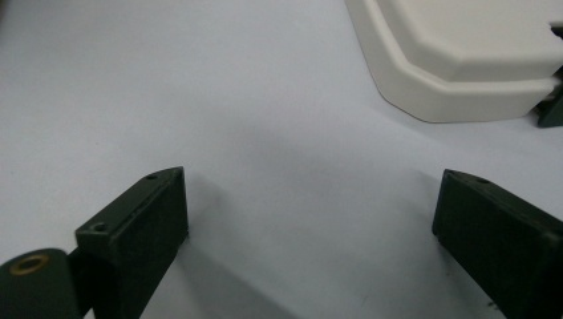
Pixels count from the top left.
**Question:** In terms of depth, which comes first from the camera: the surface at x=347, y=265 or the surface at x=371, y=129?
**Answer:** the surface at x=347, y=265

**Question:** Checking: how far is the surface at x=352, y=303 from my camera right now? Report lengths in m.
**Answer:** 0.096 m

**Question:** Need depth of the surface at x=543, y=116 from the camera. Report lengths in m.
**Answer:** 0.125 m

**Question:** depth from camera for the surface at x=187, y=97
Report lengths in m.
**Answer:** 0.131 m

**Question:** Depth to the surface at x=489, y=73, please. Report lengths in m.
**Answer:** 0.108 m

